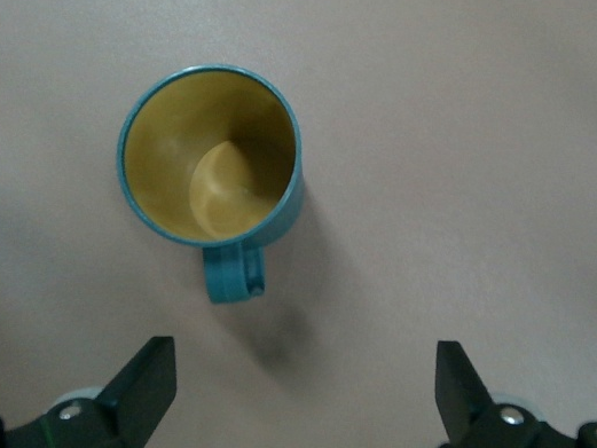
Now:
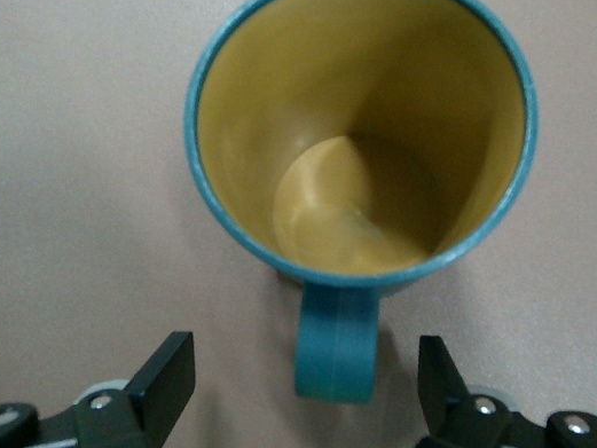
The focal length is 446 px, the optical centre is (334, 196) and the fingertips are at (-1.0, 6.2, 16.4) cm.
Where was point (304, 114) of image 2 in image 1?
[192, 139]
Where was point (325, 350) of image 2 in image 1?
[219, 279]
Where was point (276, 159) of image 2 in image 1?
[184, 169]
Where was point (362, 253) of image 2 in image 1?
[253, 216]
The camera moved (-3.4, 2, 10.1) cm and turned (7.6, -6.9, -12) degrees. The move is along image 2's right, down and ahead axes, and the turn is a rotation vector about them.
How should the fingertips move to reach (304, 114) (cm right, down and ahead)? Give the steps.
In image 1: (192, 139)
Lens distortion: small
Corrected for the turn = (192, 139) rotated by (-7.6, 6.9, 12) degrees = (258, 177)
Parallax in y = 177 − 114 = 63 px
Pixels from centre = 177 − 196 = -19 px
Depth = (focal length × move down − pixels from centre × move ahead) ÷ parallax = (446 × 2 − (-19) × 10.1) ÷ 63 = (892 − (-191.9)) ÷ 63 = 1083.9 ÷ 63 = 17.2 cm
Right of the camera = (x − centre x) × depth ÷ focal length = (304 − 334) × 17.2 ÷ 446 = -1.2 cm
Down from the camera = (y − centre y) × depth ÷ focal length = (114 − 196) × 17.2 ÷ 446 = -3.2 cm
Offset = (right, down, depth) − fingertips = (-1.2, -3.2, 17.2) − (-1.0, 6.2, 16.4) = (-0.2, -9.4, 0.8) cm
Would closing now pinch that exact spot? no
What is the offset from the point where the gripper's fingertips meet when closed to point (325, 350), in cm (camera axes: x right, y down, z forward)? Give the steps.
In image 1: (219, 279)
Lens distortion: small
Corrected for the turn = (219, 279) rotated by (-7.6, 6.9, 12) degrees = (251, 318)
Parallax in x = 251 − 325 = -74 px
Pixels from centre = 251 − 334 = -83 px
Depth = (focal length × move right − pixels from centre × move ahead) ÷ parallax = (446 × (-3.4) − (-83) × 10.1) ÷ (-74) = (-1516.4 − (-838.3)) ÷ (-74) = -678.1 ÷ (-74) = 9.2 cm
Right of the camera = (x − centre x) × depth ÷ focal length = (325 − 334) × 9.2 ÷ 446 = -0.2 cm
Down from the camera = (y − centre y) × depth ÷ focal length = (350 − 196) × 9.2 ÷ 446 = 3.2 cm
Offset = (right, down, depth) − fingertips = (-0.2, 3.2, 9.2) − (-1.0, 6.2, 16.4) = (0.8, -3.0, -7.2) cm
Would closing now pinch that exact spot? no
